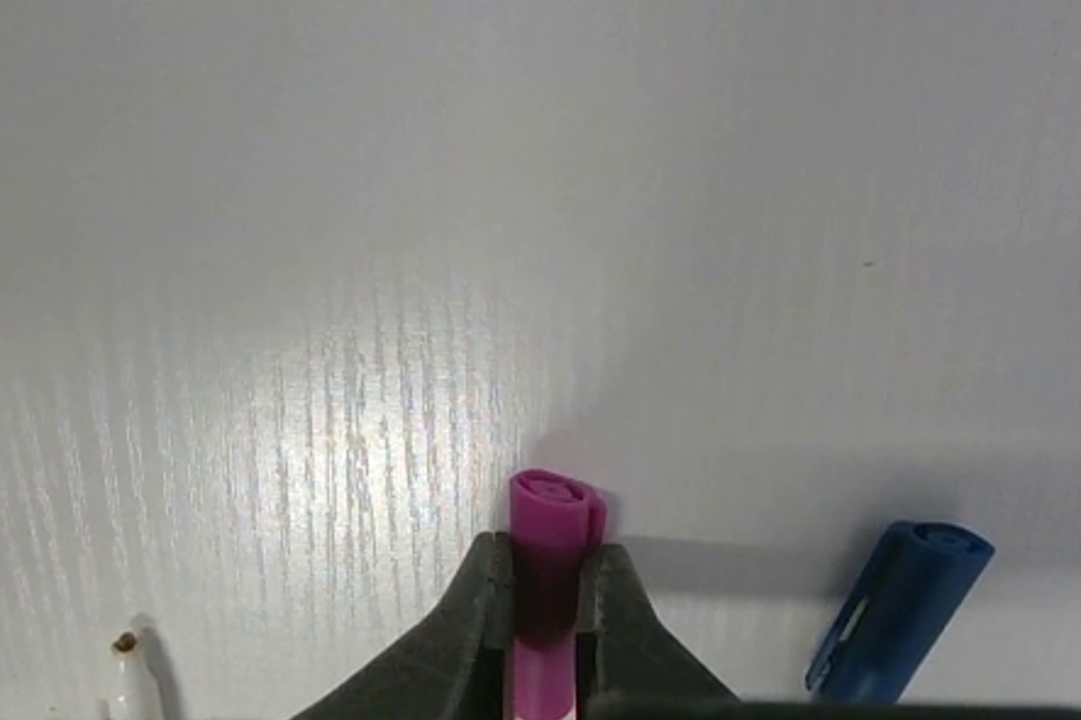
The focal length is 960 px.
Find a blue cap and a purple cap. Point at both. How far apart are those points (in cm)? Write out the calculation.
Blue cap: at (921, 569), depth ≈ 14.0 cm
Purple cap: at (560, 511), depth ≈ 13.8 cm
Gap across the image ≈ 5.3 cm
Depth gap = 14.0 − 13.8 = 0.2 cm
Distance = √(gap across the image² + depth gap²) = √(5.3² + 0.2²) = 5.3 cm
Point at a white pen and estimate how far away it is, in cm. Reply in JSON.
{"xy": [135, 704], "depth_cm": 16.3}
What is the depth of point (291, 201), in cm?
13.0
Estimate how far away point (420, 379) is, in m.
0.140
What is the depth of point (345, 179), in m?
0.129
